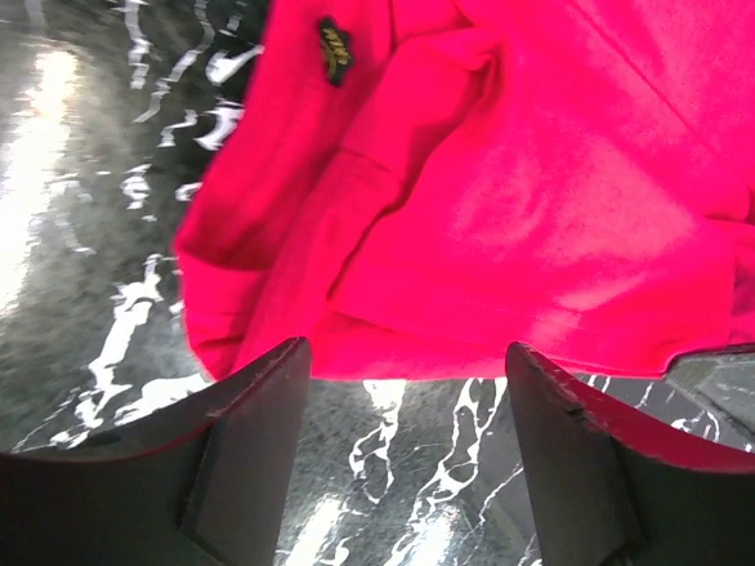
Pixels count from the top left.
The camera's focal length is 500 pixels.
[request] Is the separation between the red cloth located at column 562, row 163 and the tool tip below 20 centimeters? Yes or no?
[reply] Yes
